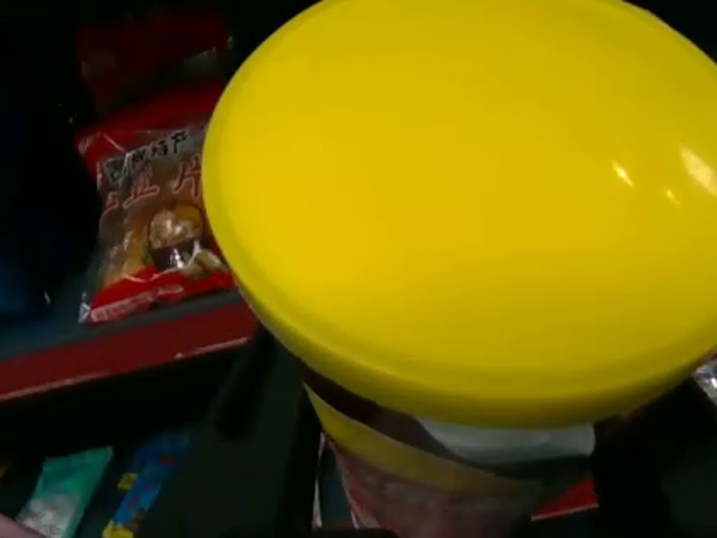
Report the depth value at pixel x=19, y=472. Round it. Maybe 42 in.
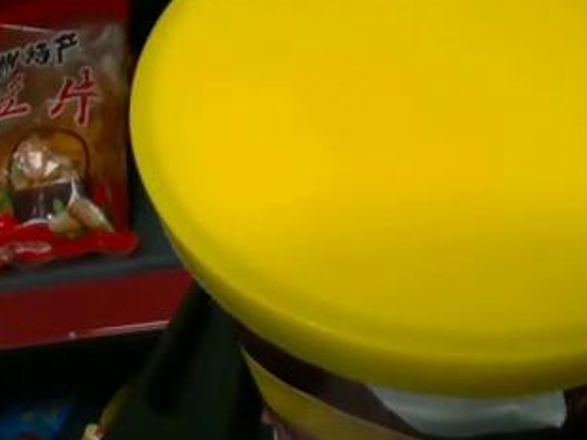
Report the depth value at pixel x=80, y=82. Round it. Maybe 19 in.
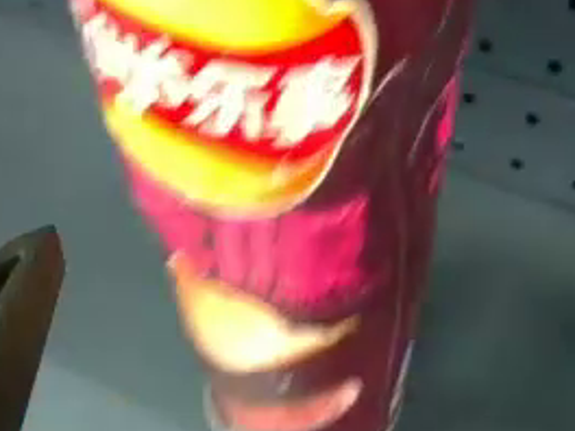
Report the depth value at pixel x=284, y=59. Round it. Maybe 4 in.
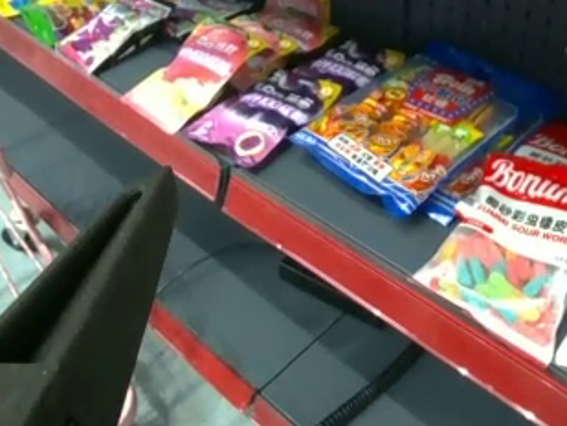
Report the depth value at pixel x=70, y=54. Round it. Maybe 32 in.
